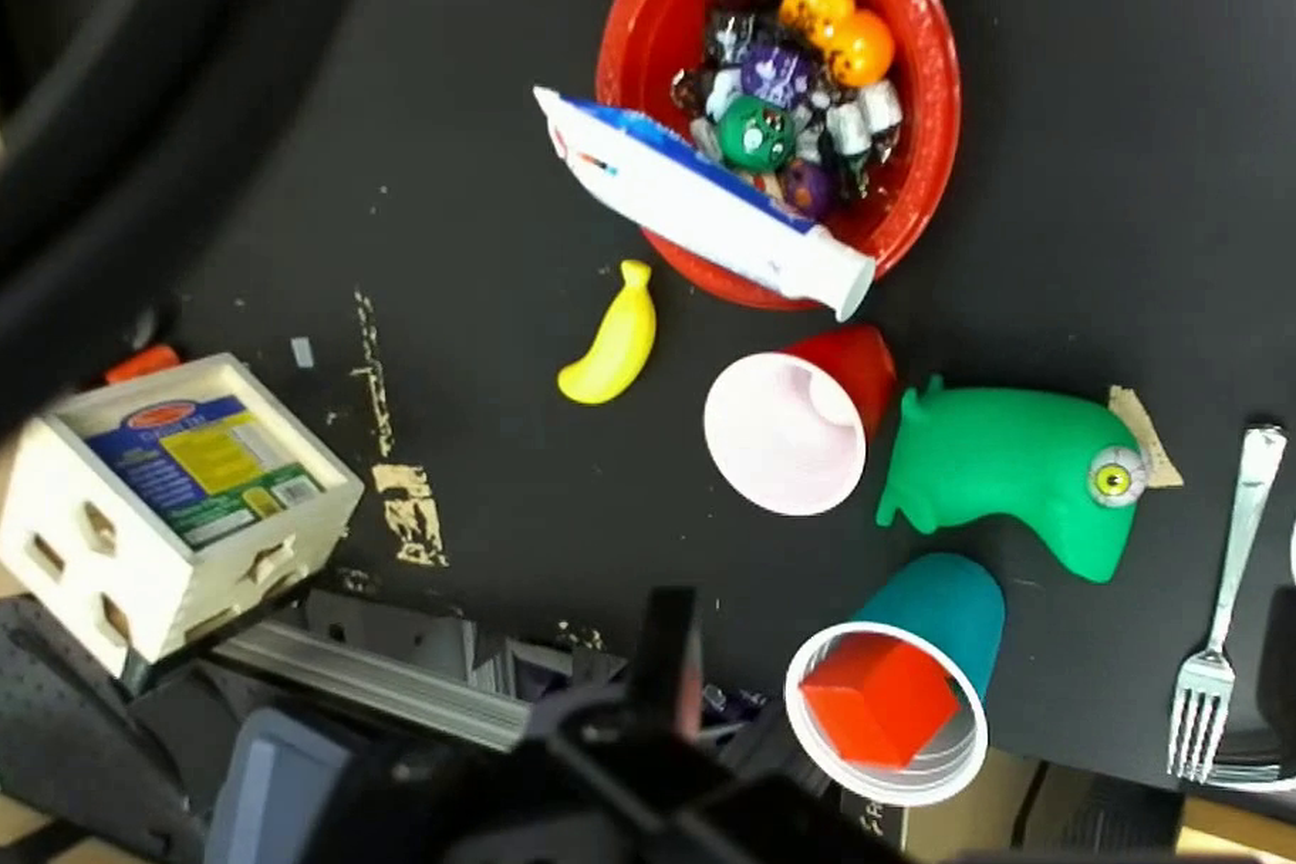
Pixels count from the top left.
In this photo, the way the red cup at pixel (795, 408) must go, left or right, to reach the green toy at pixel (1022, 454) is right.
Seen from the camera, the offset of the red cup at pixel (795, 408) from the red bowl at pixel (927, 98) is 54 mm to the left, 123 mm down and 65 mm forward.
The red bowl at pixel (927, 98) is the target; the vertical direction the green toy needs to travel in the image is up.
